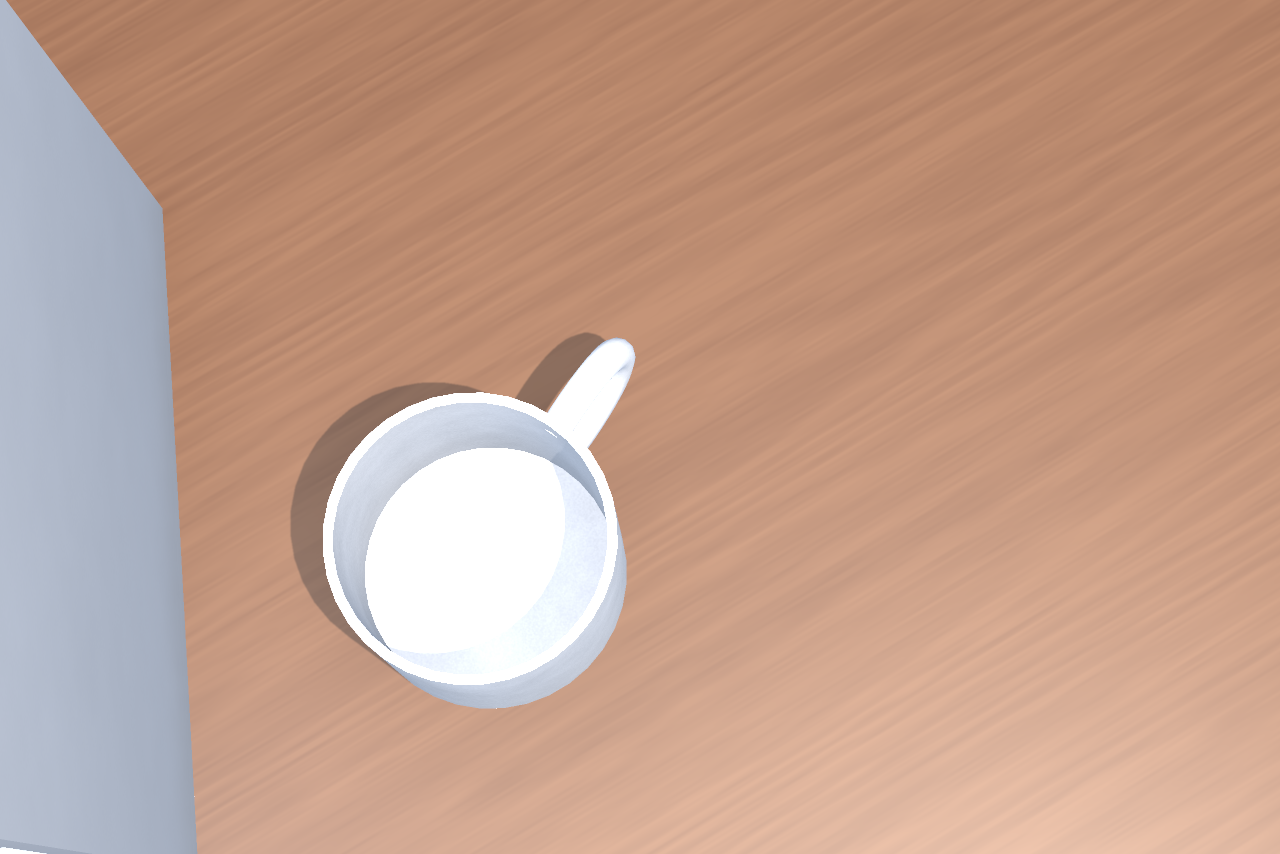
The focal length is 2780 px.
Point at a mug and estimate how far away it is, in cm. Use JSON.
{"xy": [484, 539], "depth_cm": 89.8}
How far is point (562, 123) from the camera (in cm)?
92.8
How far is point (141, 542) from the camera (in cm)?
84.0
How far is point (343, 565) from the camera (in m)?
0.843
